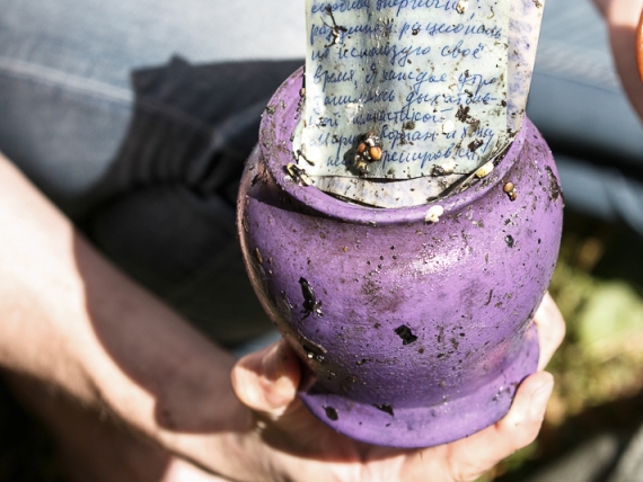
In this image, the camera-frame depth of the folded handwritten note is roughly 44.6 centimetres.
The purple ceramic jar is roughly 11.7 centimetres across.
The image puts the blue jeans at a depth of 60.6 centimetres.
